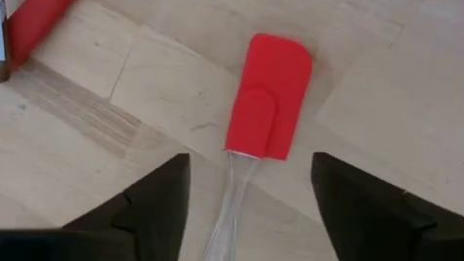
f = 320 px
In gripper coordinates, the offset from the fingertips to the red spatula @ x=267, y=97 is 12 mm right, 9 mm up and 49 mm forward.
